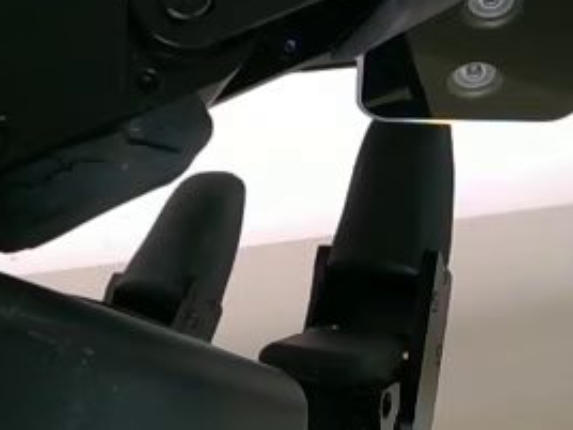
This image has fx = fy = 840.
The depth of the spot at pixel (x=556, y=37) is 13 cm.
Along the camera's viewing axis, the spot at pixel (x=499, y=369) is 102 cm out.
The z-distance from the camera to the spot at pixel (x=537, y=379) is 103 cm.
